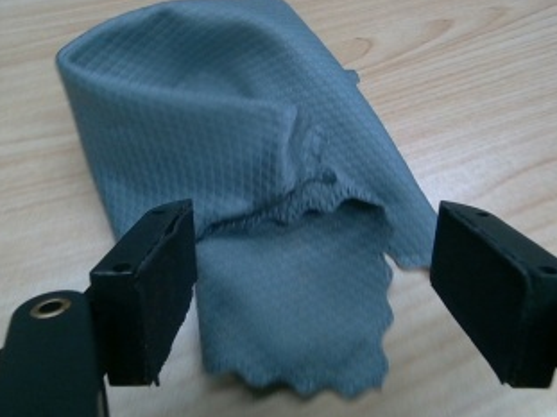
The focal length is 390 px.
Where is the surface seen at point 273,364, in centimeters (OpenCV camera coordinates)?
(-0.2, 4.6, 11.5)

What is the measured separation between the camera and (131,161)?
12.7 cm

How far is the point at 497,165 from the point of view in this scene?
159mm

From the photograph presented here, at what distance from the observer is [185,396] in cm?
11.2

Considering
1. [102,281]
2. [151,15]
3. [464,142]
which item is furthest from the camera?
[464,142]

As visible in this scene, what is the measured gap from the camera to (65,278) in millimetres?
129

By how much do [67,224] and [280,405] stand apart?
9.6cm

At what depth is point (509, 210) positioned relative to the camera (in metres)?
0.15

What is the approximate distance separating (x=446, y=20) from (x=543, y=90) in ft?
0.21

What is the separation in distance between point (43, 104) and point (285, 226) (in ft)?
0.41

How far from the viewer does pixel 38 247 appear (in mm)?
134

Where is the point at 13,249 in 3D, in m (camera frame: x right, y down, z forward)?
(-0.092, 0.014, 0.134)

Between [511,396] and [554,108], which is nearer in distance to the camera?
[511,396]

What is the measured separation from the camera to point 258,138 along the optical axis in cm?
11.8

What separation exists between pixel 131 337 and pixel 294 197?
0.235ft

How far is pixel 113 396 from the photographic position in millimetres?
112

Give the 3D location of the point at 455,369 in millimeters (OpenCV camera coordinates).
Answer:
(54, 49, 118)

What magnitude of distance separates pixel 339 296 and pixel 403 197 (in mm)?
39

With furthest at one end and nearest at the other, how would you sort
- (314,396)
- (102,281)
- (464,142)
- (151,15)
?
(464,142) → (151,15) → (314,396) → (102,281)

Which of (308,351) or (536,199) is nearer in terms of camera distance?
(308,351)

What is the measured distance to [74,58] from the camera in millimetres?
130

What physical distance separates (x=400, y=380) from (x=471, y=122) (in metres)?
0.12
